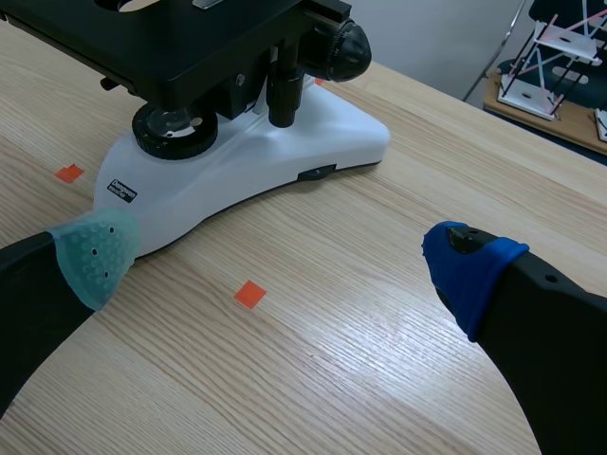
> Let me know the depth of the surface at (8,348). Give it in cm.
Approximately 7.7 cm
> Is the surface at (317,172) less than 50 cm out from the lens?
Yes
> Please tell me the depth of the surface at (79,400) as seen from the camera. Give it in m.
Approximately 0.248 m
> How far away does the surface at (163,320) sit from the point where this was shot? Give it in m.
Approximately 0.286 m
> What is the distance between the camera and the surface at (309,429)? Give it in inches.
Approximately 10.1 in
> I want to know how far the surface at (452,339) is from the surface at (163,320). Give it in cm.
Approximately 23.5 cm
